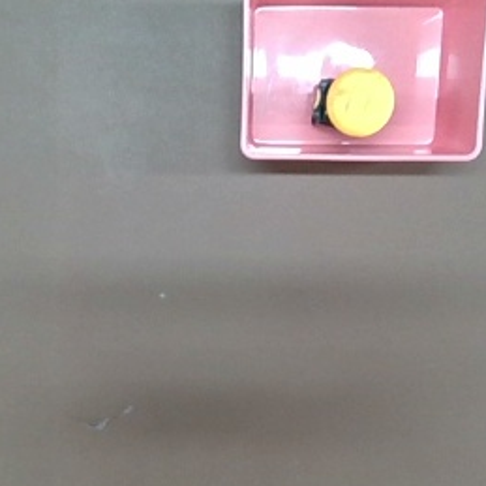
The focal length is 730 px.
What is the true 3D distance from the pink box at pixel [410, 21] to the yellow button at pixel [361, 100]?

~111 millimetres

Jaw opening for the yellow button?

~38 millimetres

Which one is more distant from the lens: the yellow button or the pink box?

the pink box

